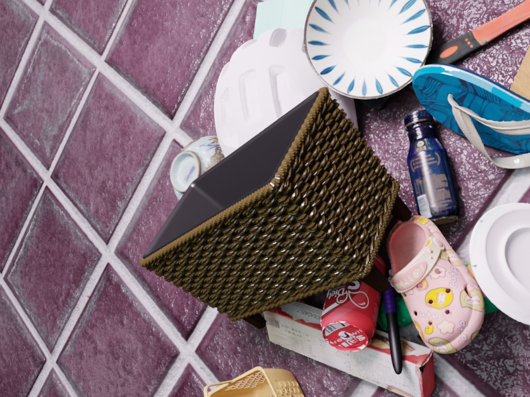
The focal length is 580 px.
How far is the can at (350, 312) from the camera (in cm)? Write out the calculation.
Opposite edges: (353, 281), (352, 352)
True span: about 9.9 cm
Span in the image = sqrt((353 - 352)^2 + (352 - 281)^2) = 71 px
Depth = focal length * true span / span in the image = 580 * 9.9 / 71 = 80.9 cm
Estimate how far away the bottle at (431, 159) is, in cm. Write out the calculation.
Opposite edges: (416, 109), (441, 224)
True span: about 16.3 cm
Span in the image = sqrt((441 - 416)^2 + (224 - 109)^2) = 118 px
Depth = focal length * true span / span in the image = 580 * 16.3 / 118 = 80.1 cm
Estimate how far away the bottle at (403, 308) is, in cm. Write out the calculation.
Opposite edges: (377, 325), (497, 307)
True span: about 16.0 cm
Span in the image = sqrt((497 - 377)^2 + (325 - 307)^2) = 121 px
Depth = focal length * true span / span in the image = 580 * 16.0 / 121 = 76.7 cm
